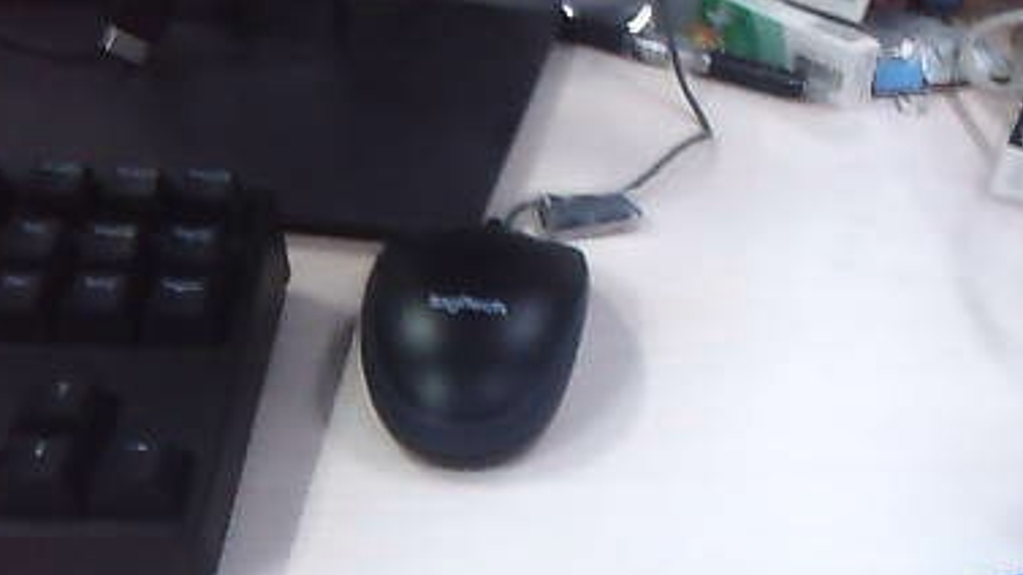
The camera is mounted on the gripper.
> Someone wants to drag the black keyboard @ (28,353) to the black mouse @ (470,329). Do they drag it right or left in the picture?
right
> Is the black mouse @ (470,329) too wide for a parallel gripper with a 0.08 meters stroke? Reply YES or NO.
NO
